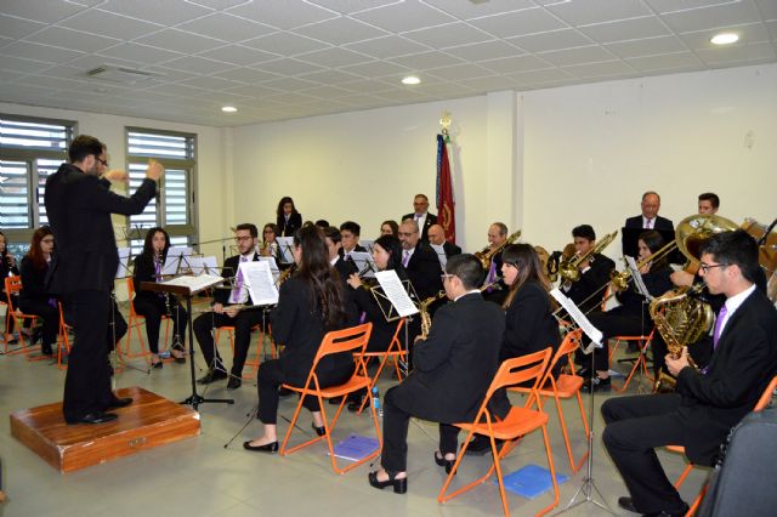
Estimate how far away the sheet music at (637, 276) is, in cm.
443.4
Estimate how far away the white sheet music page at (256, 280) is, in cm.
387.9
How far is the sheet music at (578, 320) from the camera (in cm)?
278.9
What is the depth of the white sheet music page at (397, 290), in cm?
376.8
